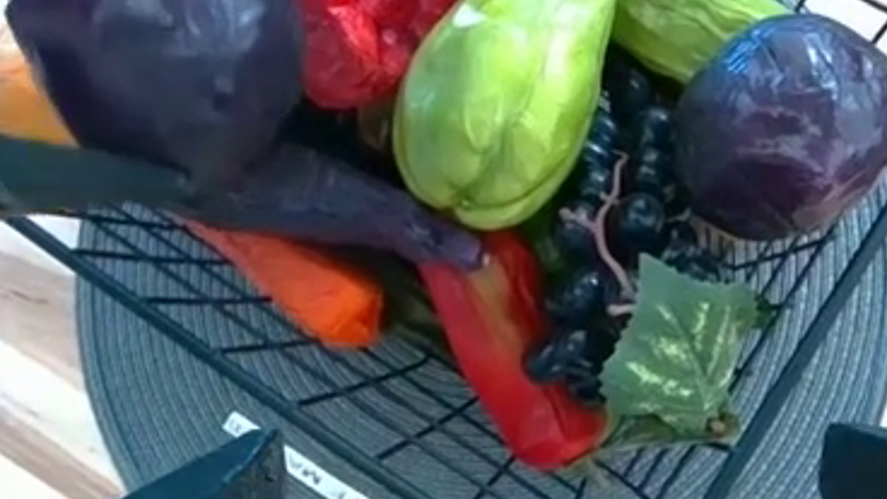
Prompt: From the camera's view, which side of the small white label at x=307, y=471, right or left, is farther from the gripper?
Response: left

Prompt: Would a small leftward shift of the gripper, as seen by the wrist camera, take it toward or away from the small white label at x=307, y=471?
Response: toward

